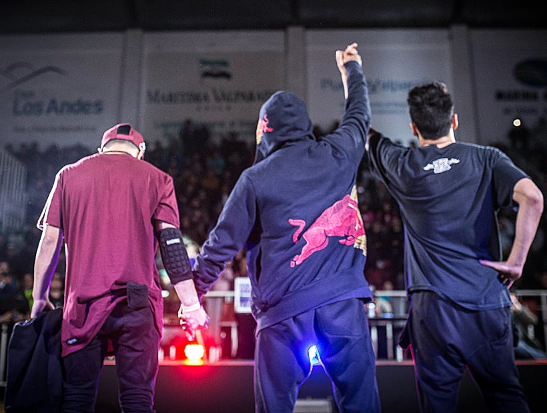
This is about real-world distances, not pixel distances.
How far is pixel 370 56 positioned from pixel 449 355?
769 centimetres

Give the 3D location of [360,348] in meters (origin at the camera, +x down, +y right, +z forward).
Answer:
(0.45, 0.28, 1.60)

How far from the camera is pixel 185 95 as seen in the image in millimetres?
8539

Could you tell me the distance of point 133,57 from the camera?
28.5 feet

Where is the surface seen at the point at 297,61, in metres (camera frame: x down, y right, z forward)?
(-2.56, 0.43, 8.82)

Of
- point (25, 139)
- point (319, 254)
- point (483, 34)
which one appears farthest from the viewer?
point (483, 34)

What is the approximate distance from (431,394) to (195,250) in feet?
13.4

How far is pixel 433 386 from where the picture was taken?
173 centimetres

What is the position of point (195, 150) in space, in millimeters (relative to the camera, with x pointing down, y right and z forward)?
(-892, -1230, 7906)

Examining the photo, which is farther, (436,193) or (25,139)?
(25,139)

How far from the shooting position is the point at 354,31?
348 inches

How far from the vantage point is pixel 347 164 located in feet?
5.98

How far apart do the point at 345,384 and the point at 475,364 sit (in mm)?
473

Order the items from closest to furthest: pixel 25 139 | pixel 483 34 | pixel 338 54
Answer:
1. pixel 338 54
2. pixel 25 139
3. pixel 483 34

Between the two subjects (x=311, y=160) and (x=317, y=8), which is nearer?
(x=311, y=160)

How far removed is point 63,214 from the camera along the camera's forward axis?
1.86 meters

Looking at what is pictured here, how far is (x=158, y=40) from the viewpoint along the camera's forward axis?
8742 mm

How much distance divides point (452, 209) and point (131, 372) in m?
1.28

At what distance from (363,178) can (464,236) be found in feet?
20.1

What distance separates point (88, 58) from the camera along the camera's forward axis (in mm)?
8789

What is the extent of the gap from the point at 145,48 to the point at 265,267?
7.97 meters

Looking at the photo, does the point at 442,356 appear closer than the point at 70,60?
Yes

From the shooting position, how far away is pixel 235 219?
1.75 meters
